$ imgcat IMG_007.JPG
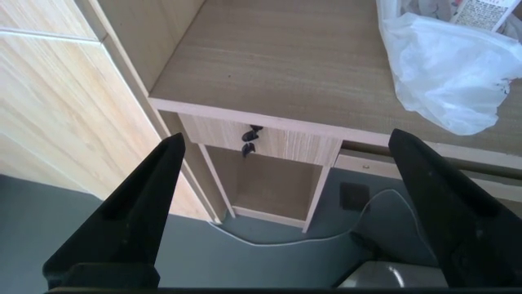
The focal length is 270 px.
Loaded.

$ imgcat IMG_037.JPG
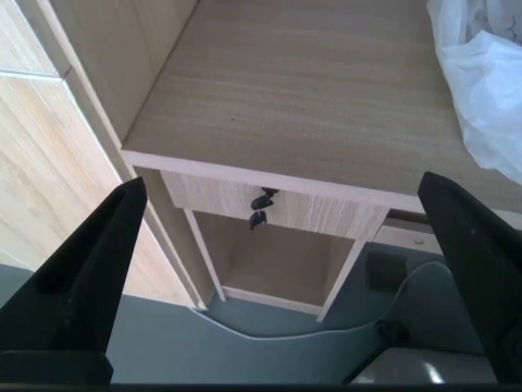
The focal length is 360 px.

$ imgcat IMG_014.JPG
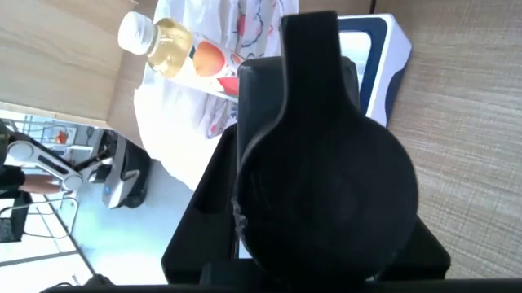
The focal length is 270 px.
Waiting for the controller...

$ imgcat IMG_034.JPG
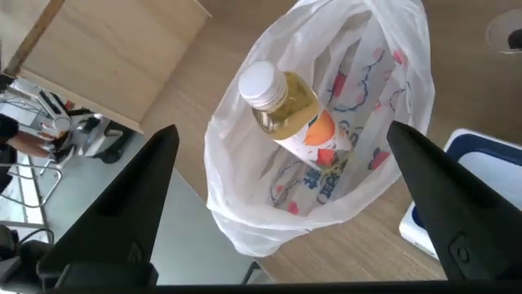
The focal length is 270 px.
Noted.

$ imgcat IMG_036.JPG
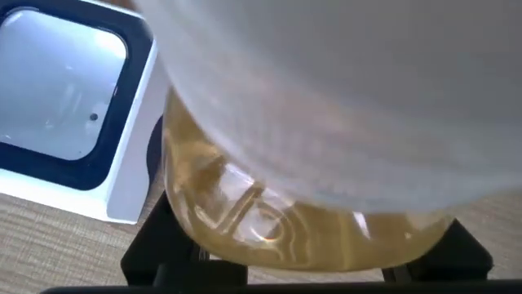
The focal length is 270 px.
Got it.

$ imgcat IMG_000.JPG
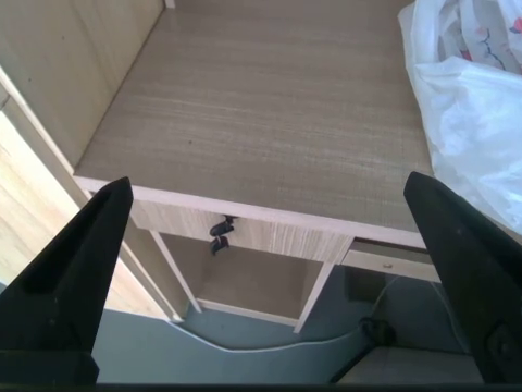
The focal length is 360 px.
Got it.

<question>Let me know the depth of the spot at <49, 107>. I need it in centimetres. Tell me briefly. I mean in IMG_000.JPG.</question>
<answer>33.1cm or so.</answer>
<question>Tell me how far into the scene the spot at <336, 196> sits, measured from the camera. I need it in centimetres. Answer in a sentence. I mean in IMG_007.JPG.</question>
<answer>It's roughly 108.7cm from the lens.</answer>
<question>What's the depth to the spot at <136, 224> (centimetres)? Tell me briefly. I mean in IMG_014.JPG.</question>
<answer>Close to 201.1cm.</answer>
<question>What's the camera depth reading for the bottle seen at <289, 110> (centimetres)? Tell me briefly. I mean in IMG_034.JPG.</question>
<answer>Depth: 23.4cm.</answer>
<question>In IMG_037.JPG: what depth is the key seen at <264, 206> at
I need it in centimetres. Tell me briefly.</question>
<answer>Somewhere near 43.8cm.</answer>
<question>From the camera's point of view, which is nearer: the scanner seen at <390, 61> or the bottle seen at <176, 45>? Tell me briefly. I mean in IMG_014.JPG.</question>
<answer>The scanner, I think.</answer>
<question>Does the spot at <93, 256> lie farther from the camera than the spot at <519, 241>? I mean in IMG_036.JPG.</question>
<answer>Nope.</answer>
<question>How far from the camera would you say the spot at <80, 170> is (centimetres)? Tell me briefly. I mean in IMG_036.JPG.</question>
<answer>About 12.4cm.</answer>
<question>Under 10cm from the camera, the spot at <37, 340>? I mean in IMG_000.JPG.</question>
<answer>Yep.</answer>
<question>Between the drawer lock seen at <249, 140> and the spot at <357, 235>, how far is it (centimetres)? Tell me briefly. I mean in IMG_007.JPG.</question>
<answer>Estimated: 75.4cm.</answer>
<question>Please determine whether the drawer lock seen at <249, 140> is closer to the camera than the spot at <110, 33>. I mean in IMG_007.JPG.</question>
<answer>Nope.</answer>
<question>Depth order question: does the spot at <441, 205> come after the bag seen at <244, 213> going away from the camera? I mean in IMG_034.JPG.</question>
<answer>Nope.</answer>
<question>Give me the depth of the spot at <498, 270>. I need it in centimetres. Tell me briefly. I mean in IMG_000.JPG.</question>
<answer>8.7cm or so.</answer>
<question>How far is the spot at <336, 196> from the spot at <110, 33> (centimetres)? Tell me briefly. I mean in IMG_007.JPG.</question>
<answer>Just about 95.9cm.</answer>
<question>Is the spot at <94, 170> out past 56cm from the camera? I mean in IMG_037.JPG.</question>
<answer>Nope.</answer>
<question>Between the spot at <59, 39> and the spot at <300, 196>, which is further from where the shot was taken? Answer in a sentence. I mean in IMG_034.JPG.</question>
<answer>The spot at <59, 39> is the farther one.</answer>
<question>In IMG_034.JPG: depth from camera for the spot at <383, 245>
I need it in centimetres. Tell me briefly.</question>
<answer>28.8cm, roughly.</answer>
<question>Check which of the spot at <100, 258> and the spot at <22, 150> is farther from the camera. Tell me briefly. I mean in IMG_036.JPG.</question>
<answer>Looks like the spot at <100, 258>.</answer>
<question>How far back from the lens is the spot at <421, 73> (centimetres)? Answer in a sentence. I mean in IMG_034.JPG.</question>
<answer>The spot at <421, 73> sits about 29.5cm away.</answer>
